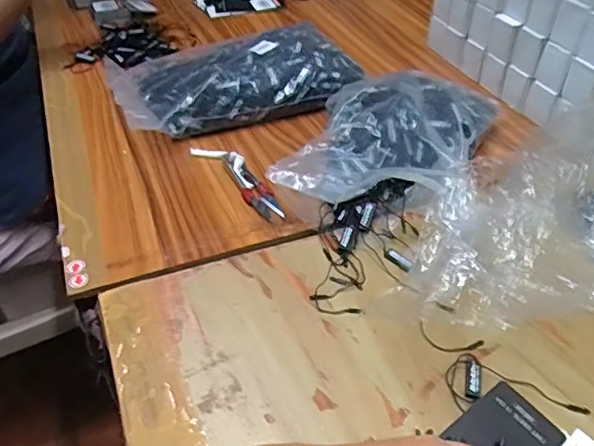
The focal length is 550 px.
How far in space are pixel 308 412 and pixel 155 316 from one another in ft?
0.423

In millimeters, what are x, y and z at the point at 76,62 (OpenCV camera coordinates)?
(-283, -206, 709)

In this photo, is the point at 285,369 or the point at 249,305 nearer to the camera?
the point at 285,369

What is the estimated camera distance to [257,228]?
48.4cm

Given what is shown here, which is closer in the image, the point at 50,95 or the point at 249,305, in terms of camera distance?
the point at 249,305

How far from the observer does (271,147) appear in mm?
582

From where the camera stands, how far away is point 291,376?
14.22 inches

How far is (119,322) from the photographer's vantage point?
15.21 inches

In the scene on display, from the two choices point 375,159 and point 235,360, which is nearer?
point 235,360

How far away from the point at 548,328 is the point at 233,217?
0.267 meters

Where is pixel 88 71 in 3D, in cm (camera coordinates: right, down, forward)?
(-26.6, -19.4, 70.7)

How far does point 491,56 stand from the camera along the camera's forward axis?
63.9cm

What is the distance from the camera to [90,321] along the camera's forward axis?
430mm

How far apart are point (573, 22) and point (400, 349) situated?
36.9cm

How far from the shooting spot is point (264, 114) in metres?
0.598

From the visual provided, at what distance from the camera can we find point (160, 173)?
21.38 inches

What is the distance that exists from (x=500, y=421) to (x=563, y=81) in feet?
1.216

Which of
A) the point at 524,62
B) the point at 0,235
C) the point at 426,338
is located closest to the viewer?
the point at 426,338

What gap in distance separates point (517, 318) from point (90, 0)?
0.761 m

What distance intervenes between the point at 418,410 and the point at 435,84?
0.351 meters

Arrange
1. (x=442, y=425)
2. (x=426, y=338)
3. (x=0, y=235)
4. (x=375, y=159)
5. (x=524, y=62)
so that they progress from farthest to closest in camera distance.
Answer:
(x=0, y=235) → (x=524, y=62) → (x=375, y=159) → (x=426, y=338) → (x=442, y=425)

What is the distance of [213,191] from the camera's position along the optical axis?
51.9 cm

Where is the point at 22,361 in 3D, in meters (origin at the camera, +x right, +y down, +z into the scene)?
(-0.654, 0.329, 1.315)
